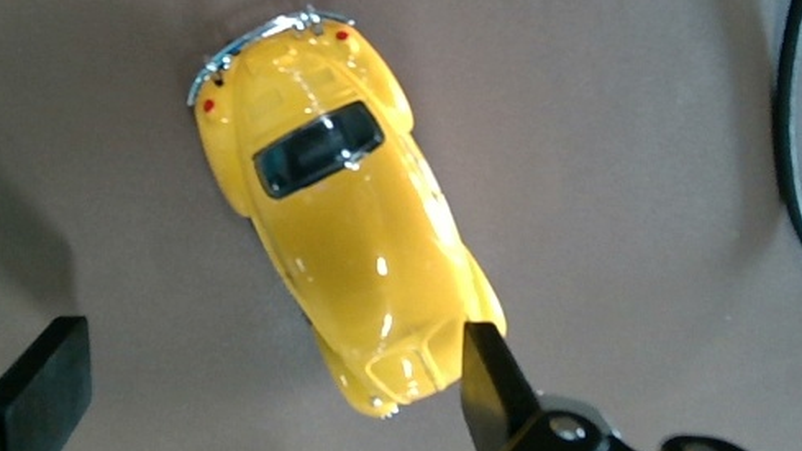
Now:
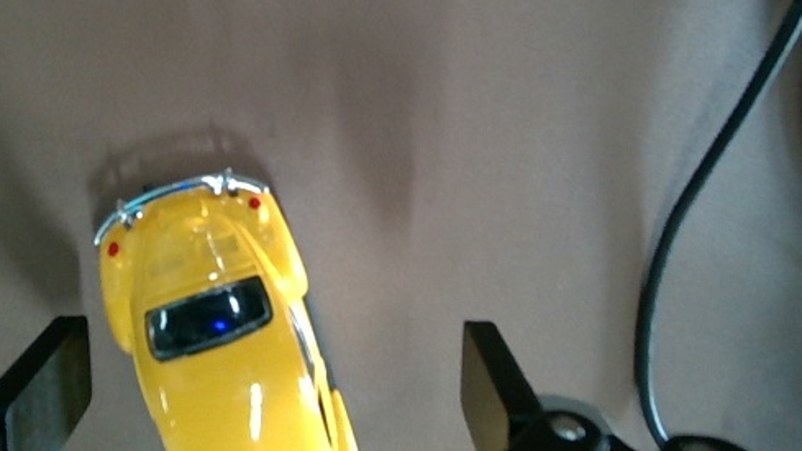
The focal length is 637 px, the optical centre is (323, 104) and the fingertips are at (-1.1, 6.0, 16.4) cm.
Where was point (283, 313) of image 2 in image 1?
[394, 136]
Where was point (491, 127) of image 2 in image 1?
out of view
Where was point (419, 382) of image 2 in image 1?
[544, 225]
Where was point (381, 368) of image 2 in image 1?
[503, 215]
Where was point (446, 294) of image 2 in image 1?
[558, 123]
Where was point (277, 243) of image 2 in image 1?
[374, 73]
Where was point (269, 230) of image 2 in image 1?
[363, 60]
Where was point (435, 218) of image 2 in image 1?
[531, 41]
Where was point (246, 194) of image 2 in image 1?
[332, 28]
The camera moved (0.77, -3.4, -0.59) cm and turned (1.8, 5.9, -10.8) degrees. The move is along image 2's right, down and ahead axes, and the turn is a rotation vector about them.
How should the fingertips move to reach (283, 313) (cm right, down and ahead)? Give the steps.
Same point in image 1: (394, 136)
Lens distortion: small
Corrected for the turn = (394, 136) rotated by (-1.8, -5.9, 10.8) degrees = (319, 162)
Disparity in y = 162 - 313 = -151 px
Pixels from centre = 162 - 104 = 58 px
Depth = (focal length * move down - pixels from centre * move ahead) / disparity = (637 * (-3.4) - 58 * (-0.59)) / (-151) = (-2165.8 - (-34.22)) / (-151) = -2131.58 / (-151) = 14.1 cm
Right of the camera = (x - centre x) * depth / focal length = (283 - 323) * 14.1 / 637 = -0.9 cm
Down from the camera = (y - centre y) * depth / focal length = (313 - 104) * 14.1 / 637 = 4.6 cm
Offset = (right, down, depth) - fingertips = (-0.9, 4.6, 14.1) - (-1.1, 6.0, 16.4) = (0.2, -1.4, -2.3) cm
Would the fingertips close on that exact spot? maybe
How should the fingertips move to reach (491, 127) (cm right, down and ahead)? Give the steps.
Same point in image 1: out of view, so can't triangulate
Depth: about 17.0 cm
Right of the camera = (x - centre x) * depth / focal length = (491 - 323) * 17.0 / 637 = 4.5 cm
Down from the camera = (y - centre y) * depth / focal length = (127 - 104) * 17.0 / 637 = 0.6 cm
Offset = (right, down, depth) - fingertips = (4.5, 0.6, 17.0) - (-1.1, 6.0, 16.4) = (5.6, -5.4, 0.6) cm
Would the fingertips close on that exact spot? no
